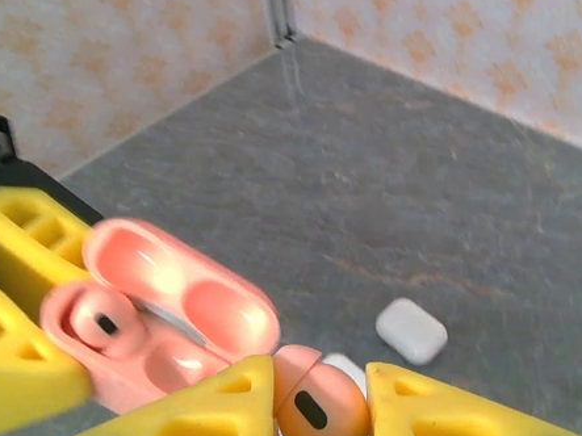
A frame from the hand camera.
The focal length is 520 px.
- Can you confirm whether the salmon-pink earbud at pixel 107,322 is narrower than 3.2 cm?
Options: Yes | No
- Yes
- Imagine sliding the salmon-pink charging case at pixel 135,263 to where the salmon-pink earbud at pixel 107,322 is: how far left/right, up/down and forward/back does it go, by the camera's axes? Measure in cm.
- 0.3 cm left, 1.4 cm down, 1.4 cm back
